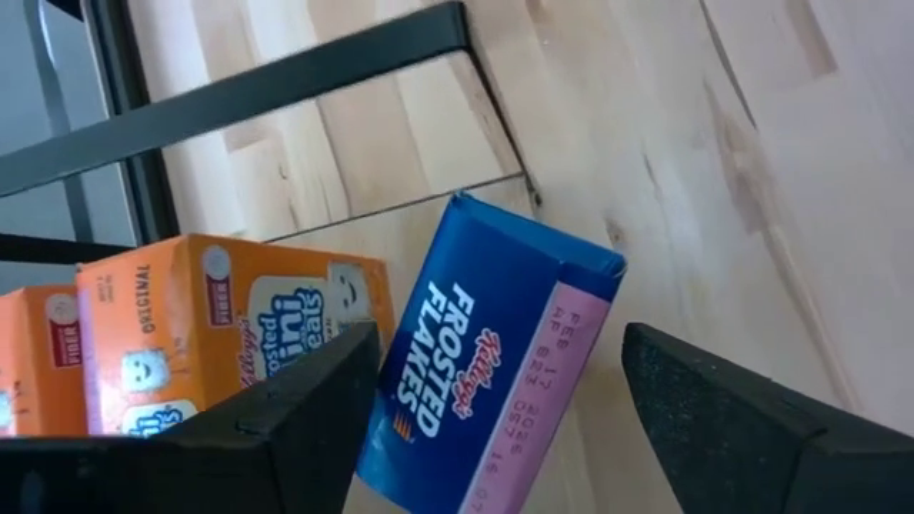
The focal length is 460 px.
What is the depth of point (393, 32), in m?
0.094
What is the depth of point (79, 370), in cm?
14.3
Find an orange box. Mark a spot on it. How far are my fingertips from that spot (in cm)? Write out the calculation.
Where the fingertips would meet: pixel (503, 342), depth ≈ 11.0 cm
Orange box: pixel (207, 307), depth ≈ 12.5 cm
Ahead = object depth - fingertip depth = 12.5 - 11.0 = 1.5 cm
Right of the fingertips ≈ -7.9 cm
Down from the fingertips ≈ -0.7 cm
Straight-line distance = √(ahead² + right² + down²) = √(1.5² + (-7.9)² + (-0.7)²) = 8.1 cm
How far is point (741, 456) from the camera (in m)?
0.068
